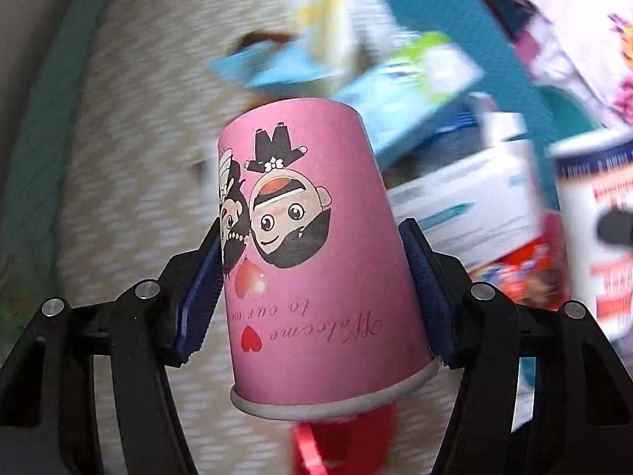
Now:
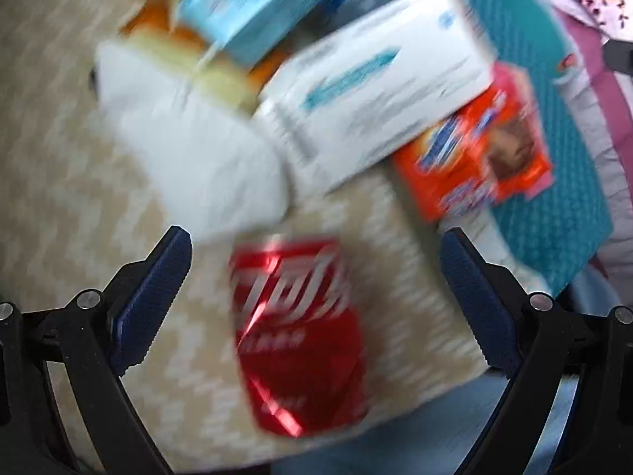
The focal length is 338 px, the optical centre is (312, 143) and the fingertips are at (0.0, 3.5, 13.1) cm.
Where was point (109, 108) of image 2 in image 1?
[213, 200]
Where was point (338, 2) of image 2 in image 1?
[428, 144]
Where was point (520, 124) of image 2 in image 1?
[551, 272]
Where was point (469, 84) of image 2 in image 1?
[518, 236]
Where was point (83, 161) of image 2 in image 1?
[177, 236]
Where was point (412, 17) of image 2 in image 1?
[488, 175]
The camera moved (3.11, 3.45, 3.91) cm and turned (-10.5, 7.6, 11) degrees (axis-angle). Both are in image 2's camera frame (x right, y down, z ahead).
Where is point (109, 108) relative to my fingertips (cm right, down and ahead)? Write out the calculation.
Match in image 1: (213, 200)
Lens distortion: too large to triangulate
Depth ≈ 16.7 cm
Right of the camera ≈ -11.6 cm
Down from the camera ≈ -2.0 cm
From the fingertips = (right, down, depth) - fingertips = (-11.6, -2.0, 16.7) - (0.0, 3.5, 13.1) = (-11.6, -5.5, 3.6) cm
Would the fingertips close on that exact spot? no
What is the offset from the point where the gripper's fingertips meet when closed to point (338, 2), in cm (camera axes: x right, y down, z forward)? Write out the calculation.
Match in image 1: (428, 144)
Lens distortion: too large to triangulate
Depth ≈ 20.3 cm
Right of the camera ≈ 1.6 cm
Down from the camera ≈ -9.0 cm
From the fingertips = (right, down, depth) - fingertips = (1.6, -9.0, 20.3) - (0.0, 3.5, 13.1) = (1.6, -12.5, 7.2) cm
Would the fingertips close on that exact spot? no
